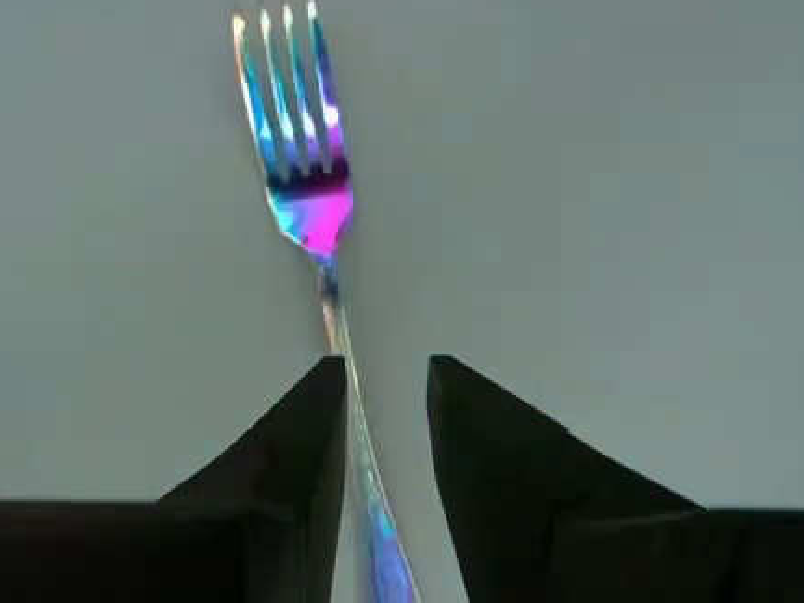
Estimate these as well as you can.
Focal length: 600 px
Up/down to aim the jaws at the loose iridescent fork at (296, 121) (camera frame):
up
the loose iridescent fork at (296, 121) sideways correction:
1.9 cm to the left
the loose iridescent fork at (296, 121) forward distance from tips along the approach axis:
7.4 cm
